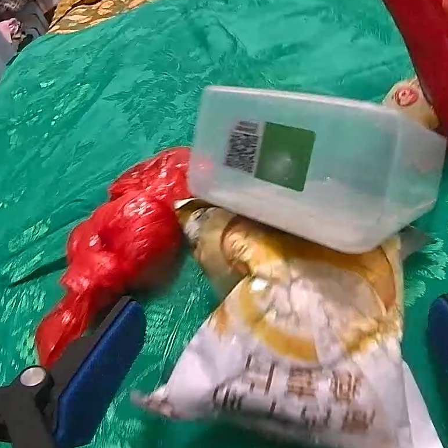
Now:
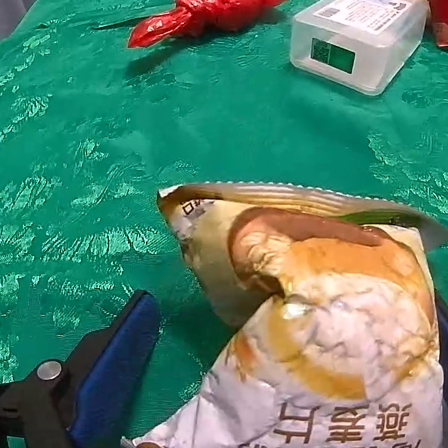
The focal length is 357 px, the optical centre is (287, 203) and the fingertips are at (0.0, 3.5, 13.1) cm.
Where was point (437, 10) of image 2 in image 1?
out of view
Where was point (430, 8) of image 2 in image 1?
[438, 120]
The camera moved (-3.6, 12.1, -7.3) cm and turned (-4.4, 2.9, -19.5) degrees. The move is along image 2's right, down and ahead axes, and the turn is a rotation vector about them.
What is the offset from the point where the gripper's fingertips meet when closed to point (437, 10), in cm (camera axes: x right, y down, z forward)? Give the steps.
Match in image 1: out of view, so can't triangulate
Estimated depth ≈ 22.0 cm
Right of the camera ≈ 11.2 cm
Down from the camera ≈ -14.3 cm
From the fingertips = (right, down, depth) - fingertips = (11.2, -14.3, 22.0) - (0.0, 3.5, 13.1) = (11.2, -17.8, 8.9) cm
Between the fingers? no
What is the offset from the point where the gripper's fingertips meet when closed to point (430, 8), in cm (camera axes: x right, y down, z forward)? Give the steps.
Match in image 1: (438, 120)
Lens distortion: too large to triangulate
Estimated depth ≈ 22.4 cm
Right of the camera ≈ 10.8 cm
Down from the camera ≈ -14.7 cm
From the fingertips = (right, down, depth) - fingertips = (10.8, -14.7, 22.4) - (0.0, 3.5, 13.1) = (10.8, -18.2, 9.3) cm
Between the fingers? no
